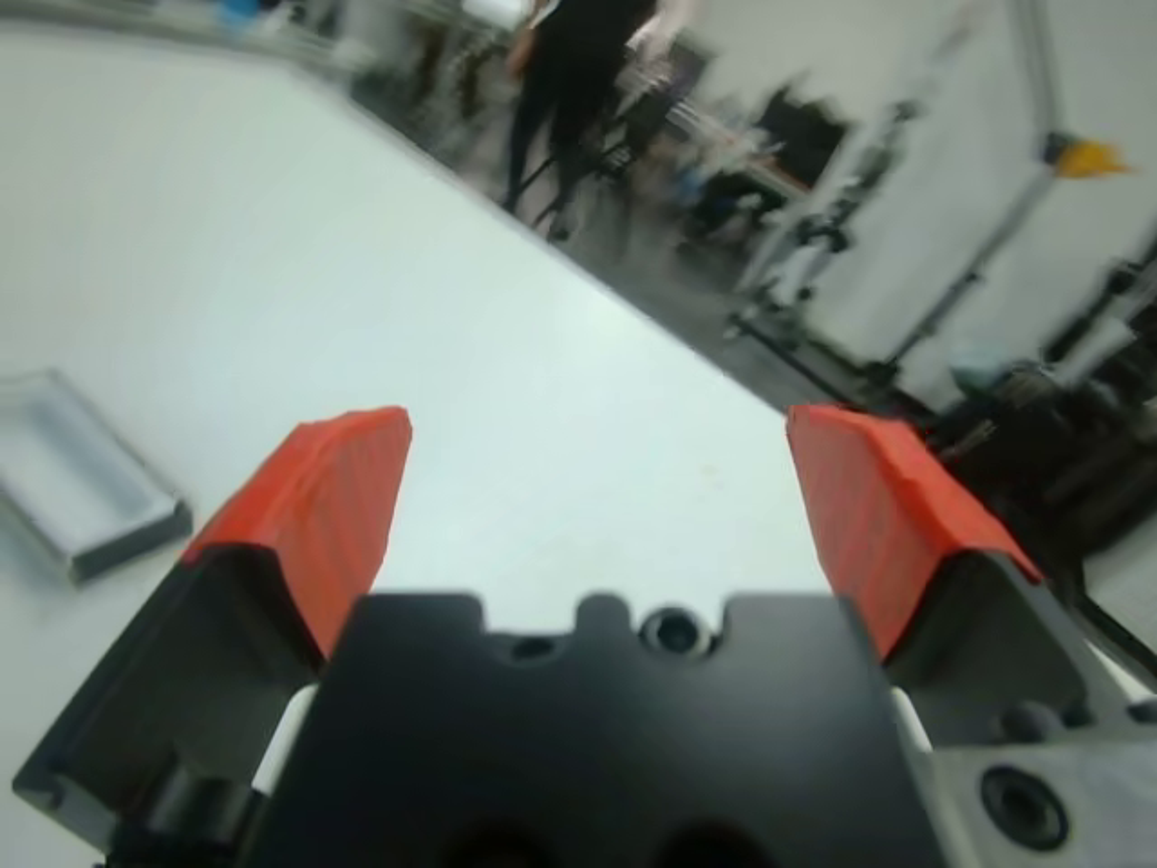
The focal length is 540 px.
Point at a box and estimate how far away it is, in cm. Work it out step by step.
Location: (82, 478)
Edges: (20, 529), (116, 435)
Size in pixels = √((116 - 20)² + (529 - 435)²) = 134 px
Real size ≈ 5.0 cm
Distance = focal length · real size / size in pixels = 540 · 5.0 / 134 = 20.1 cm
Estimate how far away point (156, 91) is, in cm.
52.8
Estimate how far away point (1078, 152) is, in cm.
168.5
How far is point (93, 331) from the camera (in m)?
0.289
